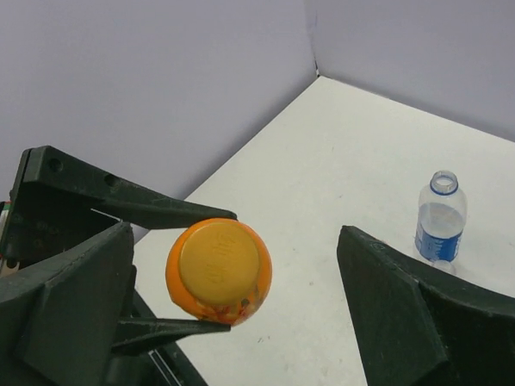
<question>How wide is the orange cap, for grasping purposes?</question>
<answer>About 6.0 cm.</answer>
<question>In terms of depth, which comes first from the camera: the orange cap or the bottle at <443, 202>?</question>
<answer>The orange cap.</answer>
